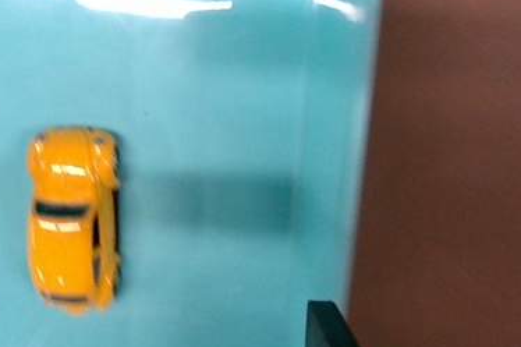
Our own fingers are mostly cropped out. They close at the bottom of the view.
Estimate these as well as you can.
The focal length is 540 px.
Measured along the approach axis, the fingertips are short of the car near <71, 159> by 118 millimetres.
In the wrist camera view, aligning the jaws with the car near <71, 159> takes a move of 47 millimetres left and 35 millimetres up.
